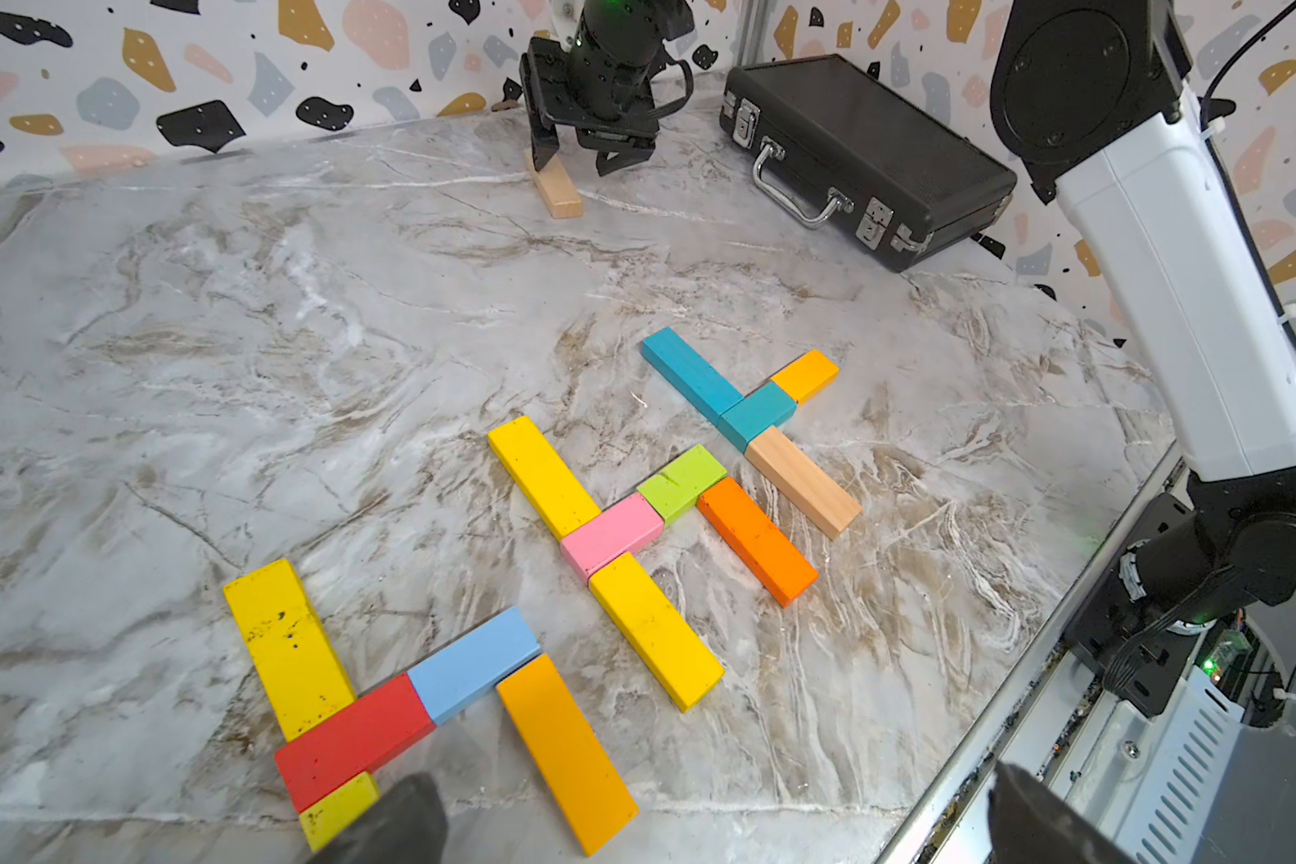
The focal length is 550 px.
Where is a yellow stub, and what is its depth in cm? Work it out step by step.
Pixel: (627, 593)
Edges: (606, 566), (705, 693)
Apparent size = √((705 - 606)² + (693 - 566)²) = 161 px
True size ≈ 8.9 cm
Depth = focal length × true size / apparent size = 550 × 8.9 / 161 = 30.4 cm
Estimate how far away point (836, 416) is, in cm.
45.7
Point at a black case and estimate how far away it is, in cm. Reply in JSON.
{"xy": [928, 191], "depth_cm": 55.1}
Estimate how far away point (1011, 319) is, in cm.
58.3
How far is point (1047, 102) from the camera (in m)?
0.26
